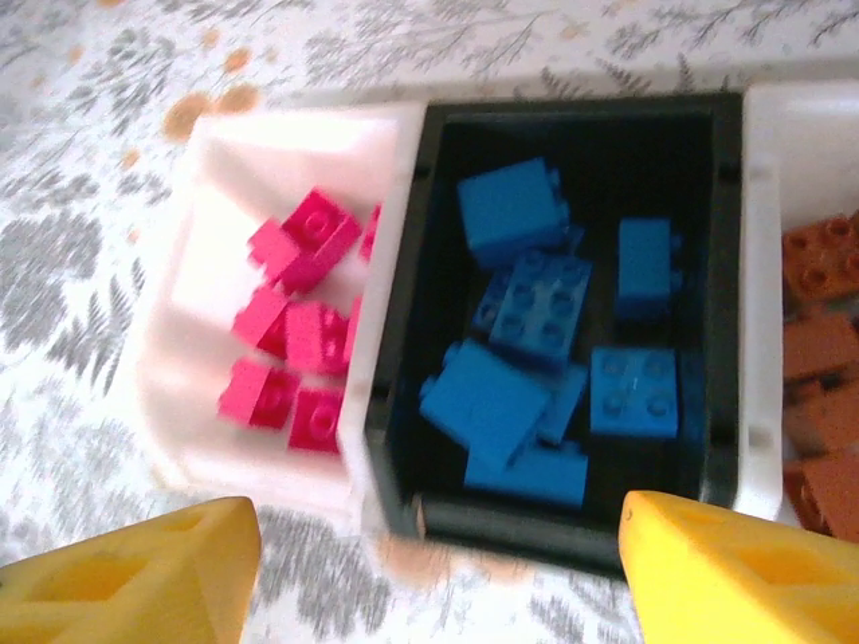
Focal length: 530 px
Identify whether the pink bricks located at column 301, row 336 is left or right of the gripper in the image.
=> left
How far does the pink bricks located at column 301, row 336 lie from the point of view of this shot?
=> about 259 millimeters
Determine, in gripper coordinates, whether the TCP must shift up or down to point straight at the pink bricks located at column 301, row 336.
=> down
